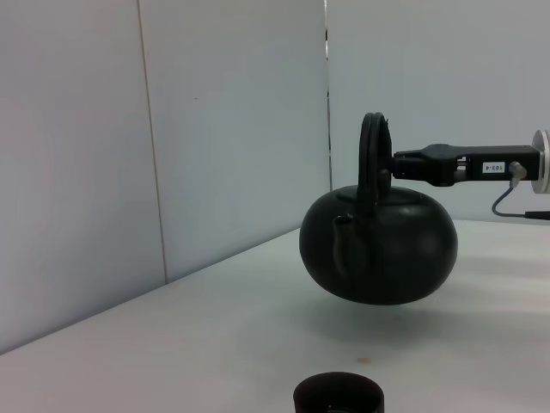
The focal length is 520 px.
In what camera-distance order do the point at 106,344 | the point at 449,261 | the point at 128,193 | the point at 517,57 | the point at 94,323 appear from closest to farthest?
the point at 449,261, the point at 106,344, the point at 94,323, the point at 128,193, the point at 517,57

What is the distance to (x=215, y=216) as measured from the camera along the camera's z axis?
68.8cm

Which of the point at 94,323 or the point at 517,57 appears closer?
the point at 94,323

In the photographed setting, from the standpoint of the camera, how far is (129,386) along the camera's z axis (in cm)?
38.7

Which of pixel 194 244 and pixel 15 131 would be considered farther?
pixel 194 244

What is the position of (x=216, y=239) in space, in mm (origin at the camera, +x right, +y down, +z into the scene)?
(-70, 41, 693)

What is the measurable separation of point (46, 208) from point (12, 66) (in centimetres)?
13.0

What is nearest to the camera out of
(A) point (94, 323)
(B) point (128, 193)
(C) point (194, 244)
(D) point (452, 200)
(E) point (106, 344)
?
(E) point (106, 344)

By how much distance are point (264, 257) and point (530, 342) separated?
35.9cm

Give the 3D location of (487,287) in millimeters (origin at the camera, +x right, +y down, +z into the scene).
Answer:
(220, 80, 532)

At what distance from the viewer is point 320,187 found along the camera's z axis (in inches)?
35.55

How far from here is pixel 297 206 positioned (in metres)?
0.85

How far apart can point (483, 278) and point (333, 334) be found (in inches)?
8.09

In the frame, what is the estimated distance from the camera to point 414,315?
47.6 centimetres

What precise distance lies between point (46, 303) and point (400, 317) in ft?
1.09

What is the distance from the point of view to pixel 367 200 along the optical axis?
0.39 meters

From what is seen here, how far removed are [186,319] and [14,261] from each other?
0.535ft

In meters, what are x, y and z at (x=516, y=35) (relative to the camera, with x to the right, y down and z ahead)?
(0.343, -0.240, 0.734)

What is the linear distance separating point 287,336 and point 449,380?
0.455 feet

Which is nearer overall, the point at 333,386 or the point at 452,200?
the point at 333,386

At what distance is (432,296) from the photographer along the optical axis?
1.700ft

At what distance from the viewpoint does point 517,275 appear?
560 mm

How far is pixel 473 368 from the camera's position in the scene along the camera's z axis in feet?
1.24
